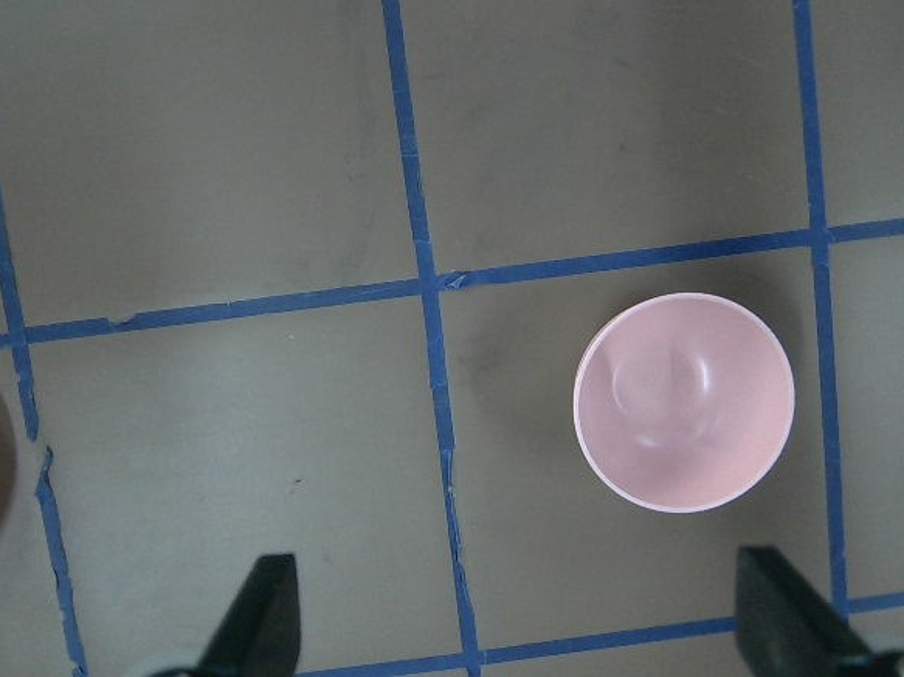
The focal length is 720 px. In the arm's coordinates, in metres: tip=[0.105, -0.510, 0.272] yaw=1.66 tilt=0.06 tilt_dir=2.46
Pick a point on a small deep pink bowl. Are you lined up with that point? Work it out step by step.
Small deep pink bowl: pixel (684, 403)
Going straight down, the gripper lands at: (464, 376)
Error right in the picture ≈ 0.133 m
Error up in the picture ≈ -0.021 m
Picture right, in the arm's axes = (cos(yaw), sin(yaw)) = (cos(1.66), sin(1.66)) = (-0.089, 0.996)
Picture up, in the arm's axes = (-sin(yaw), cos(yaw)) = (-0.996, -0.089)
Move = error right × picture right + error up × picture up = 0.133 × (-0.089, 0.996) + (-0.021) × (-0.996, -0.089) = (0.009, 0.134) m
Goal = tip + move = (0.105, -0.510) + (0.009, 0.134) = (0.114, -0.376) m
Distance to move = √(0.009² + 0.134²) = 0.134 m
Lined up (within 0.02 m)? 0.134 ≥ 0.02, so no
